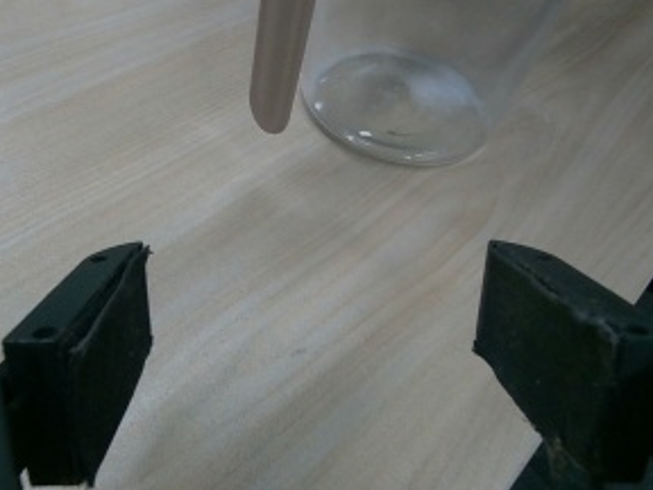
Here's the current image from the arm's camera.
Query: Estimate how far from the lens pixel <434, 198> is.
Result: 17.6 centimeters
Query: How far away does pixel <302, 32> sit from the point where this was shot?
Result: 12.6 centimeters
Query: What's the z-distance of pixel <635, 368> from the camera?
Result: 6.7 centimeters
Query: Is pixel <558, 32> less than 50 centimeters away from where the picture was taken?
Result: Yes
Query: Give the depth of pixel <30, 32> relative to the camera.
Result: 19.4 centimeters
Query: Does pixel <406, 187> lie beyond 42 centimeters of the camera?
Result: No
